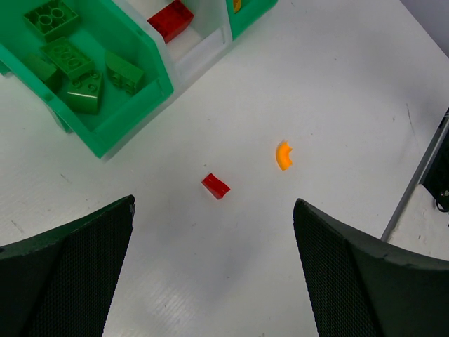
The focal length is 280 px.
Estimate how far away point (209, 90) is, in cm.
38.6
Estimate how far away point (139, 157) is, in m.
0.33
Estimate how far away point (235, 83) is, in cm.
40.3
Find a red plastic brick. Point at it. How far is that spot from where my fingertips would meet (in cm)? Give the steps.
Where the fingertips would meet: at (212, 202), depth ≈ 14.9 cm
Red plastic brick: at (217, 187), depth ≈ 34.4 cm
Ahead = object depth − fingertip depth = 34.4 − 14.9 = 19.5 cm
Right of the fingertips ≈ -0.1 cm
Down from the fingertips ≈ 0.4 cm
Total distance = √(ahead² + right² + down²) = √(19.5² + (-0.1)² + 0.4²) = 19.5 cm
